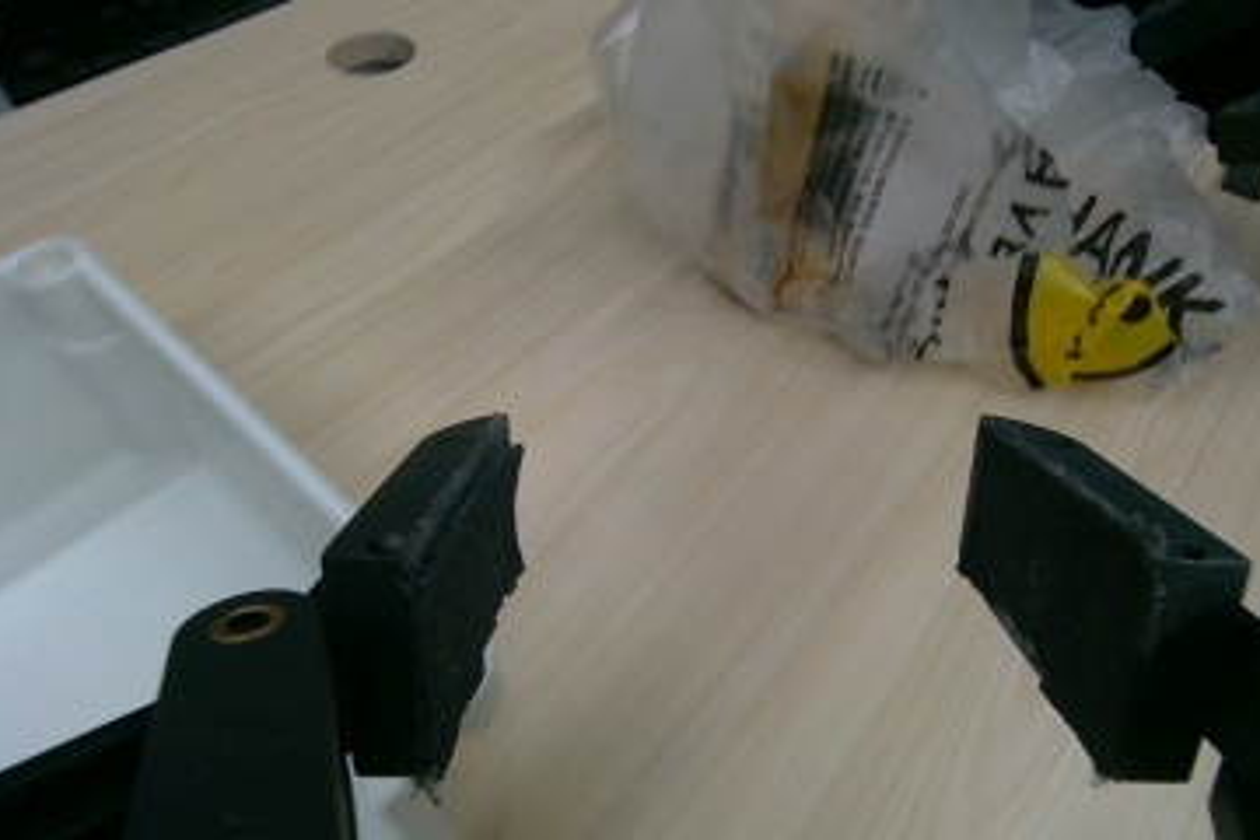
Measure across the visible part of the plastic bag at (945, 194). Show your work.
True size ≈ 21.6 cm
Edge pixels: (638, 194), (1195, 194)
Size in pixels = 1195 - 638 = 557 px
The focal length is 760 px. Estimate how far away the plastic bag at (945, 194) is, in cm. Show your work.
Distance = focal length * true size / size in pixels = 760 * 21.6 / 557 = 29.5 cm
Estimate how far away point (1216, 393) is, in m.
0.314
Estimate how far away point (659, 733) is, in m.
0.223
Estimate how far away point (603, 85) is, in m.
0.312
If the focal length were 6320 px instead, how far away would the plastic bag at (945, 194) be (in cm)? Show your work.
Distance = focal length * true size / size in pixels = 6320 * 21.6 / 557 = 245.1 cm
